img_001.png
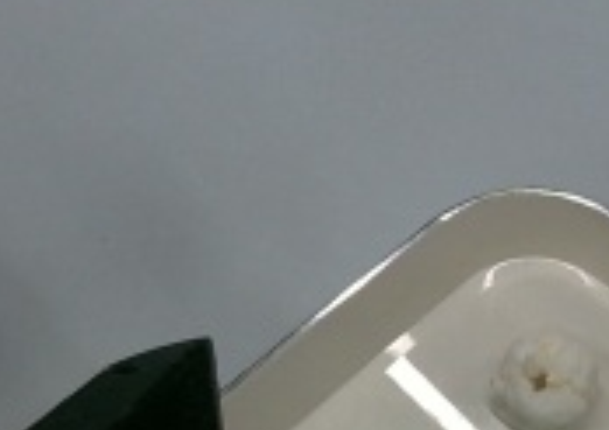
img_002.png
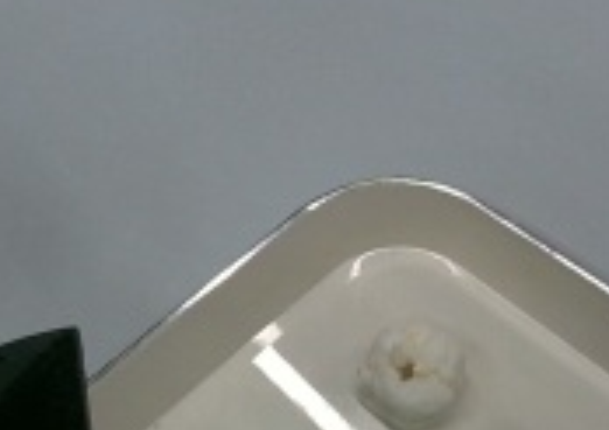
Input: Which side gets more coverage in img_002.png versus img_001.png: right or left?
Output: right
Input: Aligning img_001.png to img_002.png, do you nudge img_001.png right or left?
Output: left
